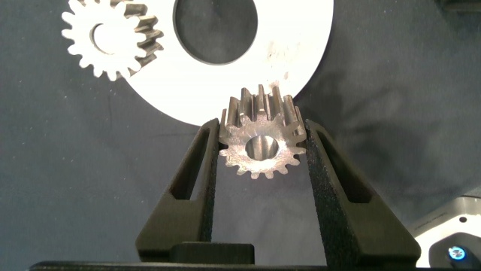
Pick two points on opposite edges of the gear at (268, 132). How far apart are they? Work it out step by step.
True span ≈ 3.8 cm
Edge pixels: (219, 132), (305, 132)
Span in pixels = 305 − 219 = 86 px
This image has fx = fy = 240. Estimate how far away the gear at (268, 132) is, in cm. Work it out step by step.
Distance from the camera = focal length × true span / span in pixels = 240 × 3.8 / 86 = 10.6 cm
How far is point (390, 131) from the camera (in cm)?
18.6
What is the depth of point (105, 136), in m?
0.187
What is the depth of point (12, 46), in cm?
15.4
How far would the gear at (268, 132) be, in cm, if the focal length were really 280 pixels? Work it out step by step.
Distance from the camera = focal length × true span / span in pixels = 280 × 3.8 / 86 = 12.4 cm
